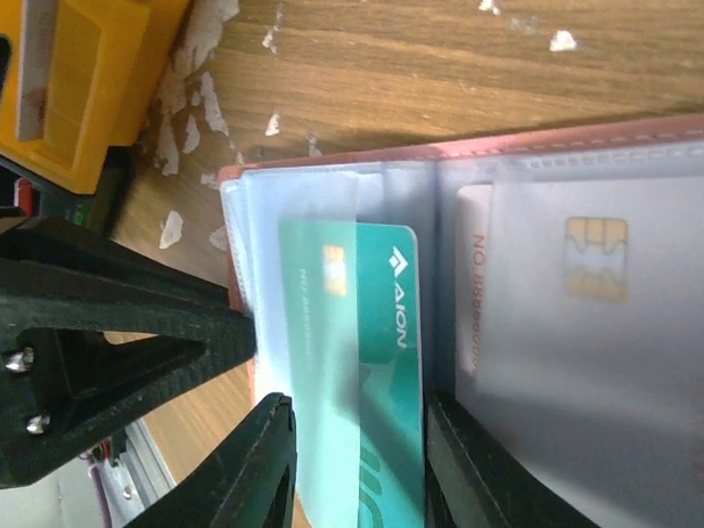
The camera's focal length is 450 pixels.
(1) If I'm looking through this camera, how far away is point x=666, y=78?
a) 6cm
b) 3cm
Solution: a)
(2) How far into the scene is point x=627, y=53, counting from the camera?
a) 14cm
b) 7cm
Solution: b)
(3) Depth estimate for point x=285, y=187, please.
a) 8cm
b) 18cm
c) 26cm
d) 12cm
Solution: d)
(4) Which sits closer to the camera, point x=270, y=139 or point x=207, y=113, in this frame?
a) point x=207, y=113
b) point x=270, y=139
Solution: b)
